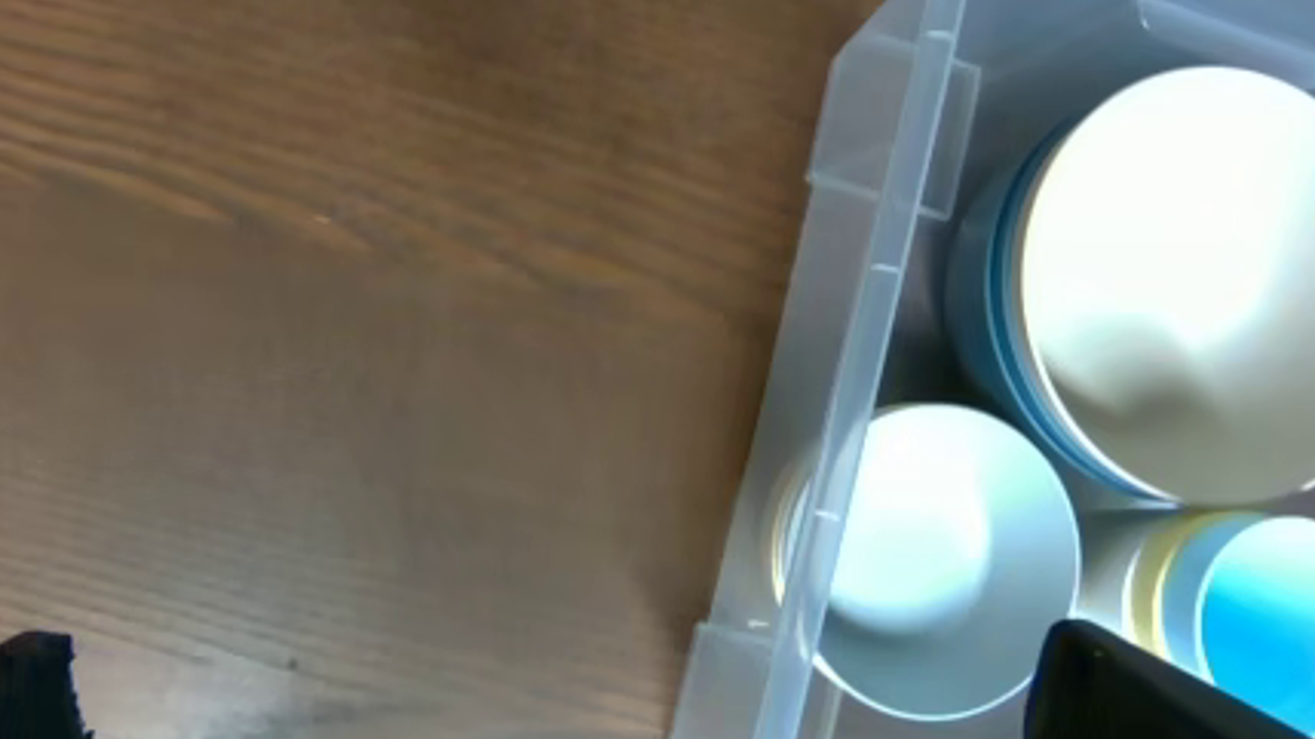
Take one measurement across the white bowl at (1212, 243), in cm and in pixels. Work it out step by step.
Physical size ~ 16.7 cm
Opposite edges: (1208, 504), (1220, 69)
Apparent size = sqrt((1220 - 1208)**2 + (504 - 69)**2) = 435 px
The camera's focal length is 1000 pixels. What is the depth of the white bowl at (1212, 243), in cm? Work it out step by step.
Depth = focal length * physical size / apparent size = 1000 * 16.7 / 435 = 38.4 cm
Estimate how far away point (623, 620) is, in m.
0.44
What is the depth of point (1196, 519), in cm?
36.6
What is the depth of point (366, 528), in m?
0.42
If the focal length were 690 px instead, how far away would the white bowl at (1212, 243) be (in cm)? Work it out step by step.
Depth = focal length * physical size / apparent size = 690 * 16.7 / 435 = 26.5 cm
